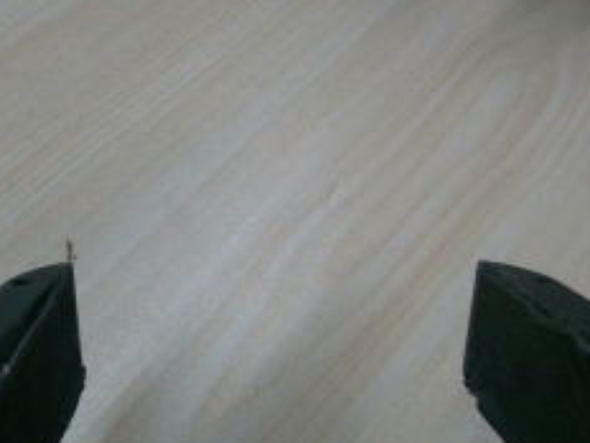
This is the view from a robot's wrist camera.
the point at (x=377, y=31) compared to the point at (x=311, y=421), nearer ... The point at (x=311, y=421)
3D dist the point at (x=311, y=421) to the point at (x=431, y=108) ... 10.6cm
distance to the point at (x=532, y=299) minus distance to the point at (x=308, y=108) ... -9.1cm
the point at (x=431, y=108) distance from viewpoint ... 18.1cm
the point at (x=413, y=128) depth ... 17.5cm
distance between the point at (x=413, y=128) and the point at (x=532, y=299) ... 10.1cm
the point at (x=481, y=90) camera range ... 18.8cm
